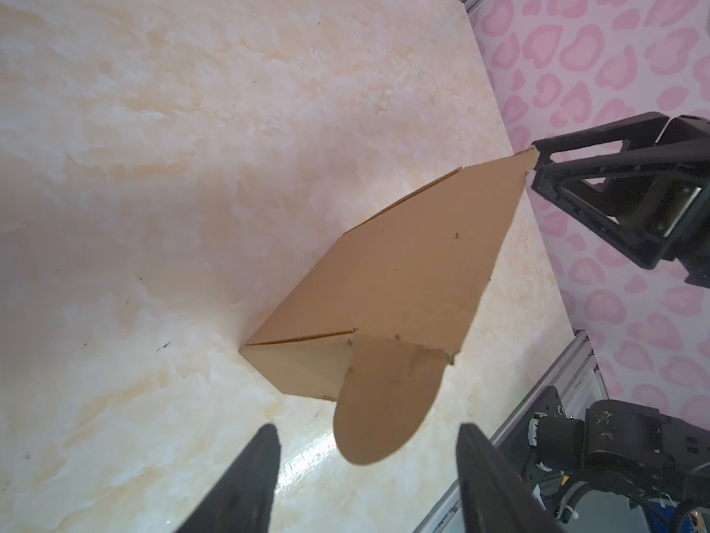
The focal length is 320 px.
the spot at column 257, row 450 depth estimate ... 0.08 metres.
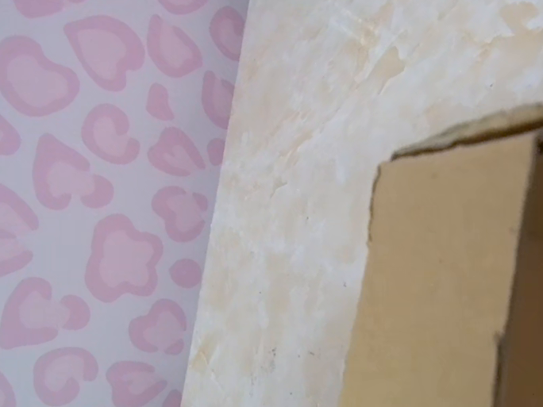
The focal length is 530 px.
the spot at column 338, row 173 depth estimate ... 0.42 metres.
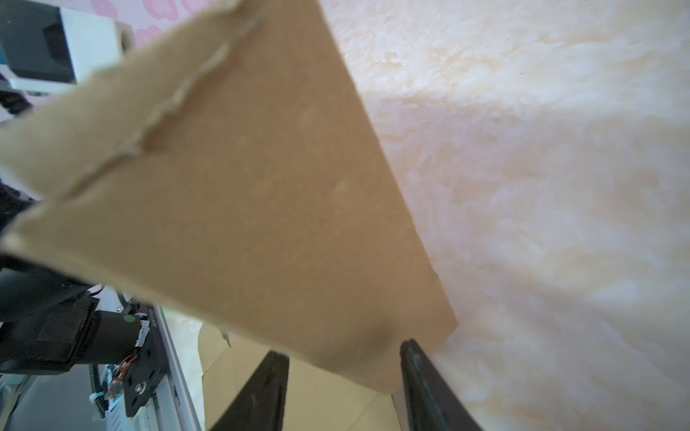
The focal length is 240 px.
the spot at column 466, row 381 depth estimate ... 0.16 metres.
